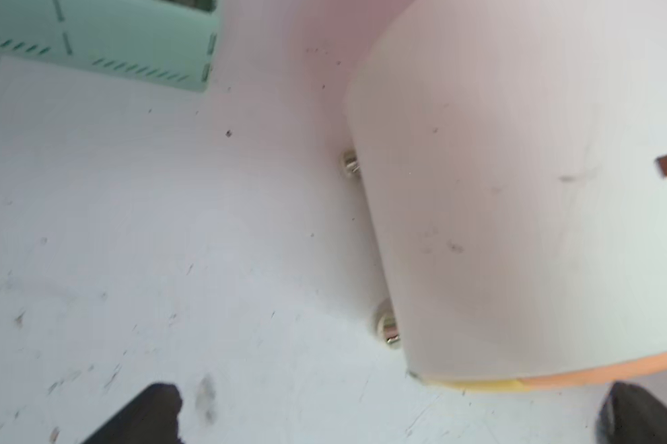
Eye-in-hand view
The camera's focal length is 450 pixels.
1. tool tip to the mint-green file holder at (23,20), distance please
29.2 cm
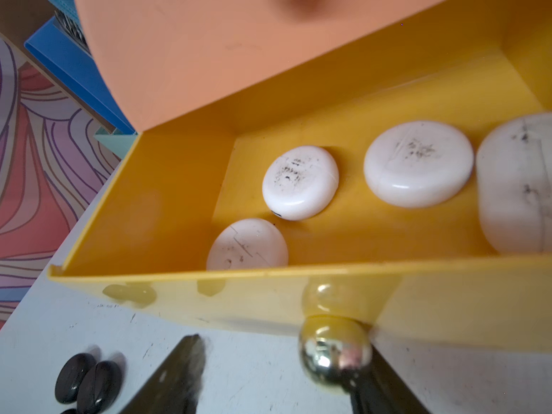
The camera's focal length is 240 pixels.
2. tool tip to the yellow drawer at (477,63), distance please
17.8 cm
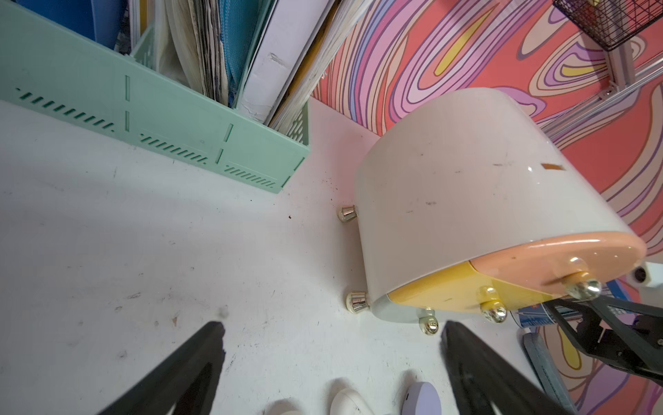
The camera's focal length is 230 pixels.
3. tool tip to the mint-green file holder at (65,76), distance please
26.0 cm
